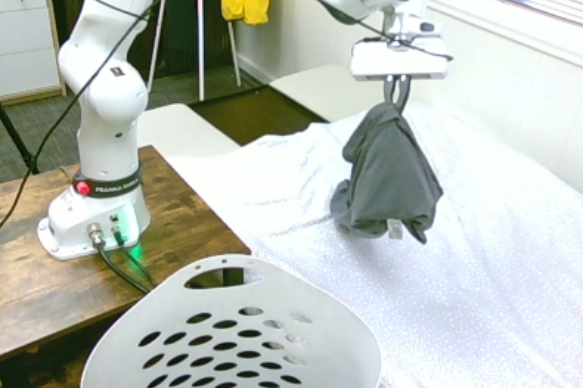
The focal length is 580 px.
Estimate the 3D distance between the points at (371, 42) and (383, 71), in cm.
8.8
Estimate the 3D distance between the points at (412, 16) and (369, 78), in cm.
15.3
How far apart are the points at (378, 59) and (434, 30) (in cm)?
12.6
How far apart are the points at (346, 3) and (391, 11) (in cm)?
9.6
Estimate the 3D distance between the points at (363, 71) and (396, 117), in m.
0.127
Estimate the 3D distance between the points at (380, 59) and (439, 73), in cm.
12.6
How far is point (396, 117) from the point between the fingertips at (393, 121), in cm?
1.5
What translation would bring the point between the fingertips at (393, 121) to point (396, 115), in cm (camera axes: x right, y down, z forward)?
0.4, -1.1, -1.1
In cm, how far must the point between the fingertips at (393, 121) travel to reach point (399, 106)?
3.2
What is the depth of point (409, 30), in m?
1.173
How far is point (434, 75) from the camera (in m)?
1.167
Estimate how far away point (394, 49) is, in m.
1.199
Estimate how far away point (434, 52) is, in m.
1.160
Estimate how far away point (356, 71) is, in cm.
121.4
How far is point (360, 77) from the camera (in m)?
1.221
